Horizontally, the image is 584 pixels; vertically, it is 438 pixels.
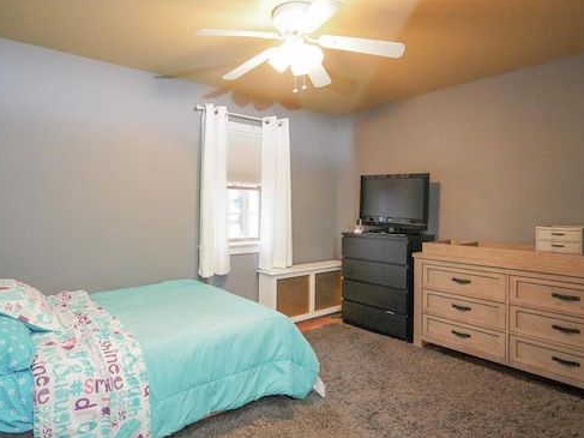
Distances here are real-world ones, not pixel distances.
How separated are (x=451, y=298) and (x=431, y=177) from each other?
4.34 feet

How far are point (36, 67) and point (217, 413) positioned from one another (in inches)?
111

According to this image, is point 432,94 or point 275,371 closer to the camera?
point 275,371

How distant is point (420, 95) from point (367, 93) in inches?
23.4

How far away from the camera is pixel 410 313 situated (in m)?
3.49

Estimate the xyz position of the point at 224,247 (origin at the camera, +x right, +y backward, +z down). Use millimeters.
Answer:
(-681, -3520, 283)

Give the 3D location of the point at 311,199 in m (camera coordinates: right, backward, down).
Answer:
(0.24, -4.54, -0.25)

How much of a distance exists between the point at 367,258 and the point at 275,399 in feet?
6.04

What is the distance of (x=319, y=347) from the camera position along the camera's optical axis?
3.29 m

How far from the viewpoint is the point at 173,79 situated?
3.28m

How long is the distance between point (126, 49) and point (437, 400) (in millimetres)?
3376

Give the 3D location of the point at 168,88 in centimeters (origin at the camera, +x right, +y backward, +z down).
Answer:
(-118, -326, -125)

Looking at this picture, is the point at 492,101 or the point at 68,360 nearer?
the point at 68,360

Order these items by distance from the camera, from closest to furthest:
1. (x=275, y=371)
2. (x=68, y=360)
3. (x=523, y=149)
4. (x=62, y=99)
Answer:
(x=68, y=360)
(x=275, y=371)
(x=62, y=99)
(x=523, y=149)

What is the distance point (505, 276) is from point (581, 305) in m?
0.46

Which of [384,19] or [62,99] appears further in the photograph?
[62,99]

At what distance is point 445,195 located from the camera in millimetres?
3749

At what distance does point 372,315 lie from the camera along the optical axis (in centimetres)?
373

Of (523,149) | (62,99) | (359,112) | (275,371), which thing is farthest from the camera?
(359,112)

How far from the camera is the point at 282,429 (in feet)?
6.78

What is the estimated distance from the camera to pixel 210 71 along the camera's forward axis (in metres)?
3.09

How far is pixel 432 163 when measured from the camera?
3818 millimetres

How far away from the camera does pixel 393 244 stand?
356cm
